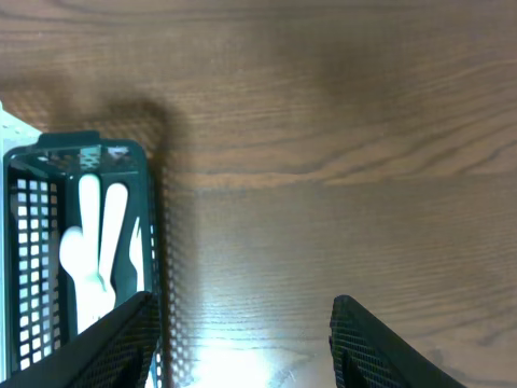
- What is the distance that the fingertips are from the black basket @ (45, 166)? Reply in plain English.
- Distance from the fingertips to the black basket @ (45, 166): 31.0 cm.
